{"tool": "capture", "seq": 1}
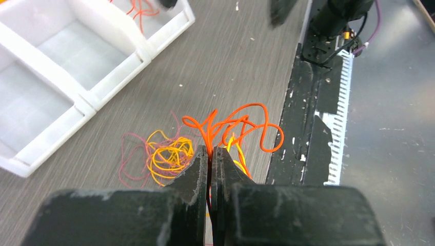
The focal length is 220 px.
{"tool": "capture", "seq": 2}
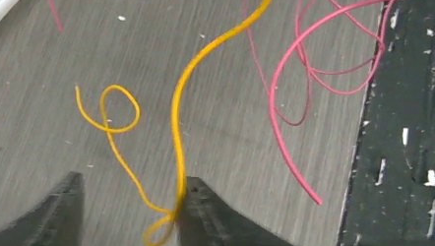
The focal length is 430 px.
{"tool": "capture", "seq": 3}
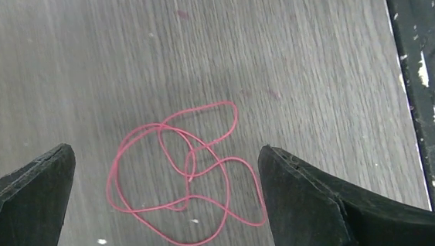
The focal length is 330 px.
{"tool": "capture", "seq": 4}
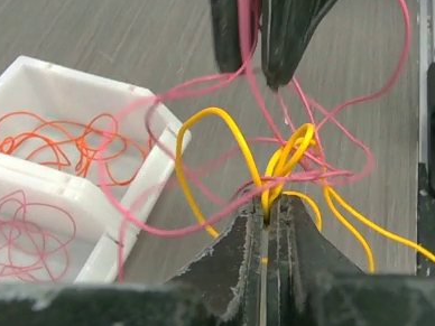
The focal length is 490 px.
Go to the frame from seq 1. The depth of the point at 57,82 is 28 cm.
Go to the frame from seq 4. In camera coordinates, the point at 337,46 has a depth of 62 cm.
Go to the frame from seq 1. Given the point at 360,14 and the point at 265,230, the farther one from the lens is the point at 360,14.
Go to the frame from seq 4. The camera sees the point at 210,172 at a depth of 51 cm.
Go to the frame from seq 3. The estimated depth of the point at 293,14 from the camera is 20 cm.
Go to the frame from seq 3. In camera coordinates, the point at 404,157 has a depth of 19 cm.
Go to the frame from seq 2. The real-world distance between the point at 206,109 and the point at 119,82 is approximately 7 cm.
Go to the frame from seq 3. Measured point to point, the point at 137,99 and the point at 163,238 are 9 cm apart.
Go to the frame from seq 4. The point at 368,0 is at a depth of 67 cm.
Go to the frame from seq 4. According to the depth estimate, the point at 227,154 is 52 cm from the camera.
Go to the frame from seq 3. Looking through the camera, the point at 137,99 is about 20 cm away.
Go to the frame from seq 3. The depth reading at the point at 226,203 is 20 cm.
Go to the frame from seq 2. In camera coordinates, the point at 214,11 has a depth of 33 cm.
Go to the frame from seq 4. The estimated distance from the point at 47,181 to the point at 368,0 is 50 cm.
